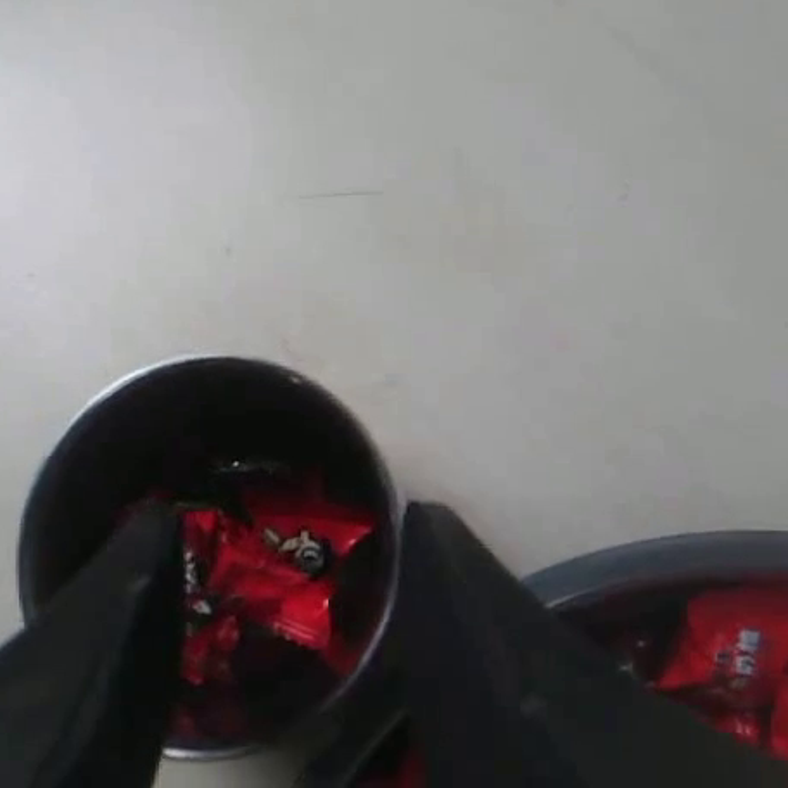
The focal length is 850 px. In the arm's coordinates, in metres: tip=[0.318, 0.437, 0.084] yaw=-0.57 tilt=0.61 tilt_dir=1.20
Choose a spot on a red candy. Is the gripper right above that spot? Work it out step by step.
Red candy: at (743, 633)
Spot straight below the gripper: (324, 557)
Error right in the image ~ 0.085 m
Error up in the image ~ -0.013 m
Image right, in the arm's axes = (cos(yaw), sin(yaw)) = (cos(-0.57), sin(-0.57)) = (0.842, -0.540)
Image up, in the arm's axes = (-sin(yaw), cos(yaw)) = (0.540, 0.842)
Move = error right * image right + error up * image up = 0.085 * (0.842, -0.540) + (-0.013) * (0.540, 0.842) = (0.065, -0.057) m
Goal = tip + move = (0.318, 0.437) + (0.065, -0.057) = (0.383, 0.380) m
Length of the move = sqrt(0.065**2 + (-0.057)**2) = 0.086 m
Lined up (within 0.02 m)? 0.086 >= 0.02, so no
